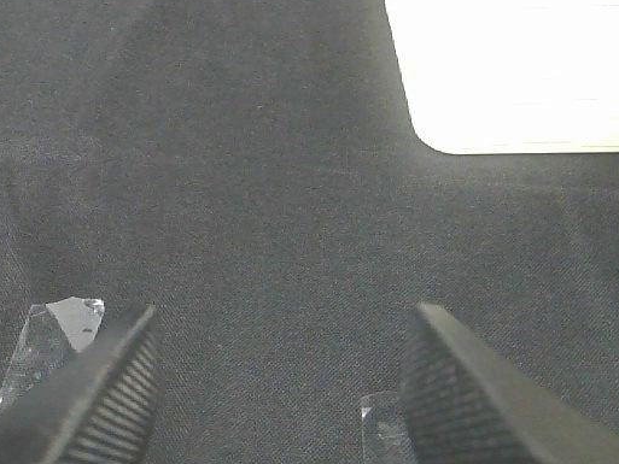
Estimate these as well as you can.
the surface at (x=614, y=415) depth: 36.6 centimetres
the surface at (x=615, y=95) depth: 42.0 centimetres
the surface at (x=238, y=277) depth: 40.9 centimetres
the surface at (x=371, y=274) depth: 41.4 centimetres
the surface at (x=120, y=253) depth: 41.4 centimetres
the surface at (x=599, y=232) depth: 44.3 centimetres
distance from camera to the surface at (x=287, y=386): 36.7 centimetres
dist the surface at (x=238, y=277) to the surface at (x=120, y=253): 8.5 centimetres
